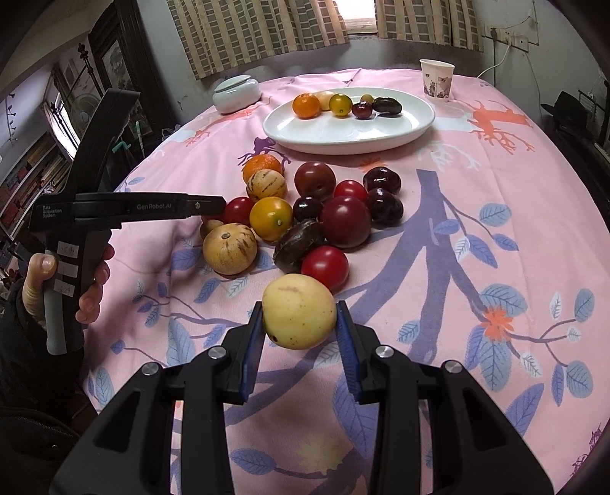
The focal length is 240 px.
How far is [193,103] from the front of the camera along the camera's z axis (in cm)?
129.2

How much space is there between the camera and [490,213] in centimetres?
16.5

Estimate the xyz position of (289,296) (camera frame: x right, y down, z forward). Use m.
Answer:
(-0.005, 0.021, 0.099)

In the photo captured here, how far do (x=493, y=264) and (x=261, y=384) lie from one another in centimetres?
19.0

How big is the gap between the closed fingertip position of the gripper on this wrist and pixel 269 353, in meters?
0.042

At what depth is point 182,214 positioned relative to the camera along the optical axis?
15.4 cm

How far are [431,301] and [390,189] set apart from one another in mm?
104

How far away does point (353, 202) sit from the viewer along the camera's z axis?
166 mm

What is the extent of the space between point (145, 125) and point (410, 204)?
73.03 inches

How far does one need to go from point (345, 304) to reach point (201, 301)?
12.5 cm

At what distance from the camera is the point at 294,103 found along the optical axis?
347 mm

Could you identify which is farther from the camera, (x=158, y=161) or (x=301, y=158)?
(x=158, y=161)

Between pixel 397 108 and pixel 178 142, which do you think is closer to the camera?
pixel 397 108

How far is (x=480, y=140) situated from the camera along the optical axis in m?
0.227

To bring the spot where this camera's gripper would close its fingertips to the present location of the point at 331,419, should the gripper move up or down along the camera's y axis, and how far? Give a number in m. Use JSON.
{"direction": "down", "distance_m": 0.060}

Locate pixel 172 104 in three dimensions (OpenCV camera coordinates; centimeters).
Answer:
(-98.3, -109.0, 132.9)

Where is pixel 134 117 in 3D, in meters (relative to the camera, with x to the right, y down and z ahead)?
(-1.270, -0.992, 1.229)

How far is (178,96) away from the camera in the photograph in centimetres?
127.2

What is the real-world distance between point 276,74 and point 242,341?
1376 mm

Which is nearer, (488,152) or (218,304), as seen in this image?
(218,304)

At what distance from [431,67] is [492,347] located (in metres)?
0.454

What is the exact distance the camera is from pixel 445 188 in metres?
0.198

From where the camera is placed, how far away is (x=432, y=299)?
13.9 cm

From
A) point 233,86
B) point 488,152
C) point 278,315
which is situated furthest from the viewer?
point 233,86

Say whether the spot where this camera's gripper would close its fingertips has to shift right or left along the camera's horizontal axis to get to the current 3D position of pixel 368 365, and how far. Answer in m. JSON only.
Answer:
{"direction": "right", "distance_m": 0.021}

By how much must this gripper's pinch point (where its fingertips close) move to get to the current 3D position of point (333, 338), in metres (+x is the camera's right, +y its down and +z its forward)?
(0.019, 0.021, 0.012)

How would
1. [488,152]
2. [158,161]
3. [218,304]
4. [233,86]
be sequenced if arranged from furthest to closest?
[233,86], [158,161], [488,152], [218,304]
